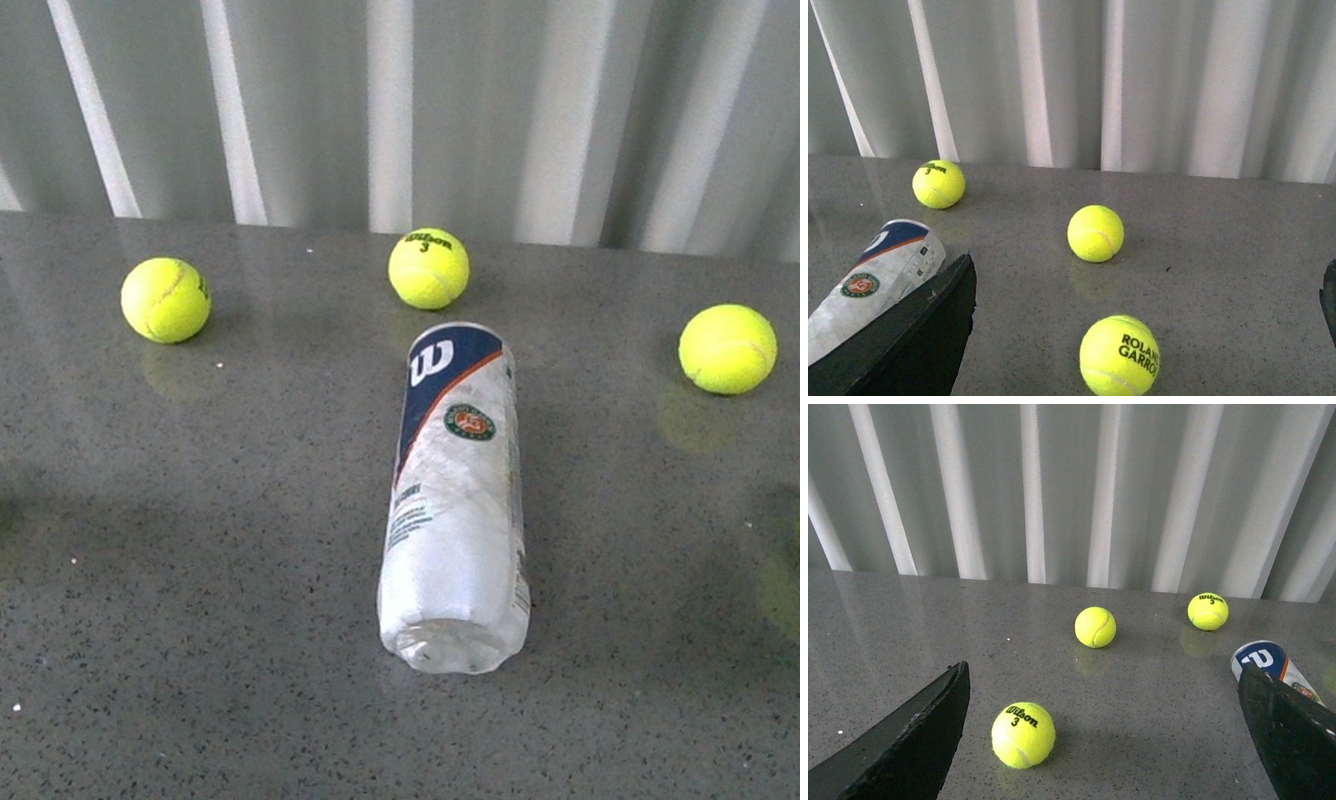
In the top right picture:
Estimate the left/right move needed to align the gripper with the can at (868, 290). Answer in mm.
About 227 millimeters to the left, I think.
From the end effector's own viewpoint, up or down to point at the can at (868, 290)?
Shift down, then it points at the can at (868, 290).
Is the gripper going to be short of the can at (868, 290) even after moving 130 millimeters in the direction it points?
Yes
